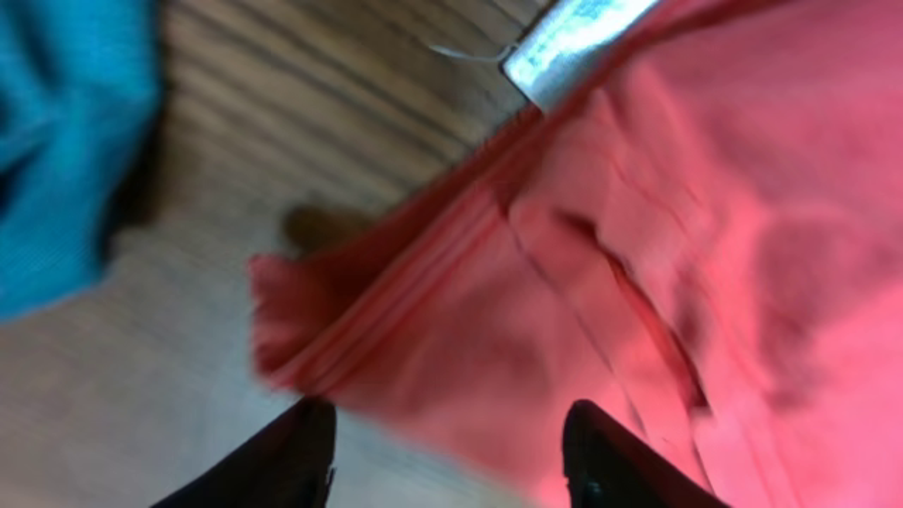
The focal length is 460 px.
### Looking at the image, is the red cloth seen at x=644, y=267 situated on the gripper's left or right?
From what I can see, right.

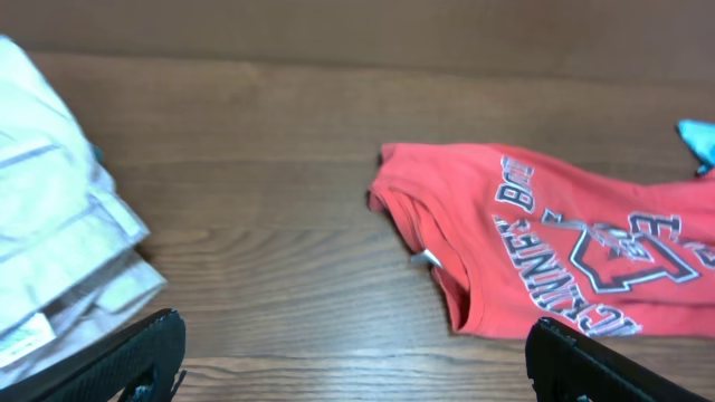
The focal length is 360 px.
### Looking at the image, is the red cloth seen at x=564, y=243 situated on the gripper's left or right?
From what I can see, right.

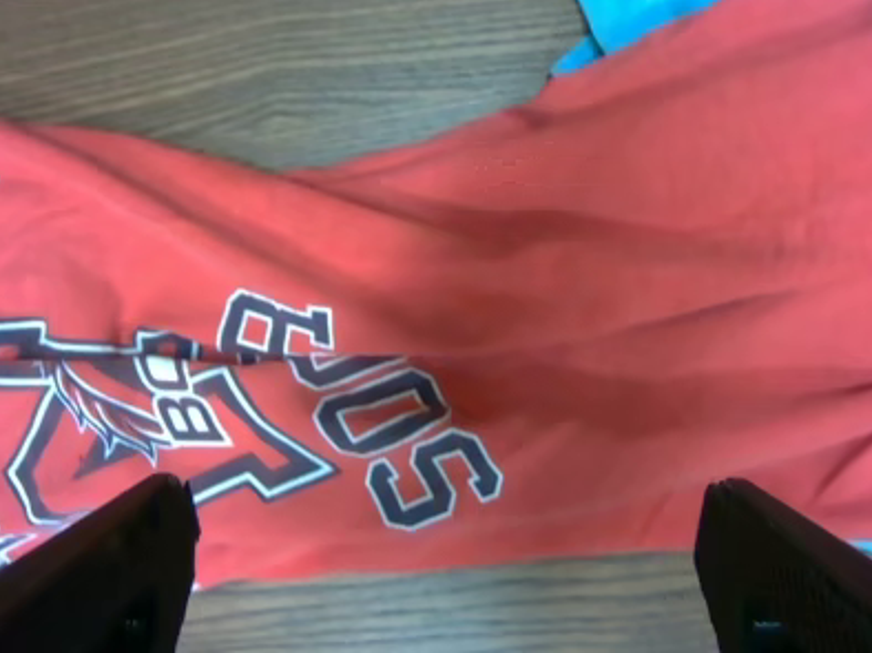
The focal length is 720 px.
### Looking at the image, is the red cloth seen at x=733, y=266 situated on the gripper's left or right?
From what I can see, right.

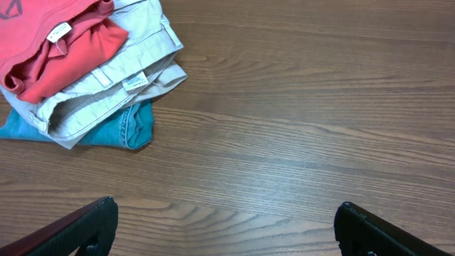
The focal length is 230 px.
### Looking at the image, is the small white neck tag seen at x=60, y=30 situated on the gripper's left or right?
From what I can see, left.

